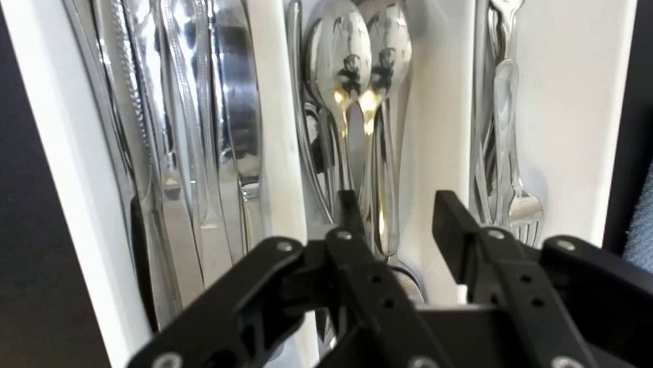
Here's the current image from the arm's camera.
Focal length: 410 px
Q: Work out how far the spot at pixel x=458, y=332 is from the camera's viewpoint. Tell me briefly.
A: About 0.09 metres from the camera.
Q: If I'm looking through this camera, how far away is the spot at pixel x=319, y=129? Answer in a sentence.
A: I'd say 0.22 metres.
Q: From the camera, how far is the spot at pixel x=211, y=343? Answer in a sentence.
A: The camera is 0.08 metres from the spot at pixel x=211, y=343.
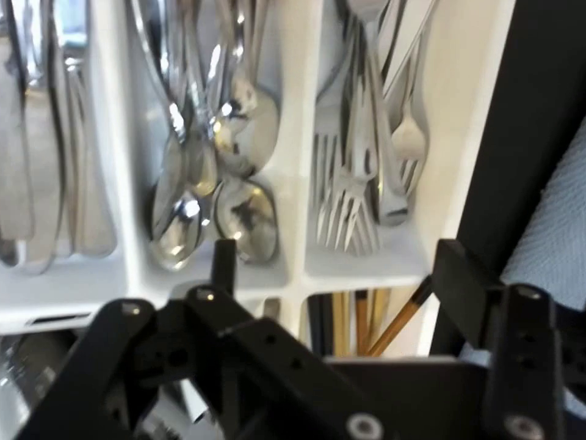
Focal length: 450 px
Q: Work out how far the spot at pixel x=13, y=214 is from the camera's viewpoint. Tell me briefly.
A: About 0.23 metres from the camera.
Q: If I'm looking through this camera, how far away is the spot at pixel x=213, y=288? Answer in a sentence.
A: I'd say 0.12 metres.
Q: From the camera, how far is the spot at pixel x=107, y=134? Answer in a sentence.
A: The camera is 0.23 metres from the spot at pixel x=107, y=134.
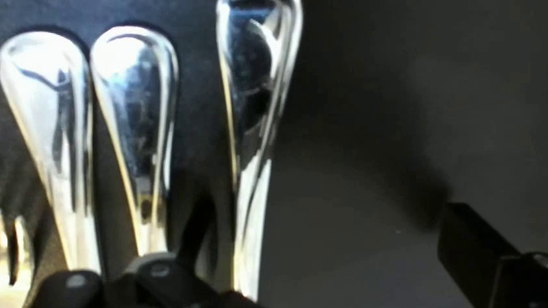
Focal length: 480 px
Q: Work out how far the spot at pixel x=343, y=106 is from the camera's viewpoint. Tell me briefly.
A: About 0.15 metres from the camera.
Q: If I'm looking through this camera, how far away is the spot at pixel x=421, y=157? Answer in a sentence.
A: I'd say 0.16 metres.
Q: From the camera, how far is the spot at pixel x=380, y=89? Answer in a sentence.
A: The camera is 0.15 metres from the spot at pixel x=380, y=89.
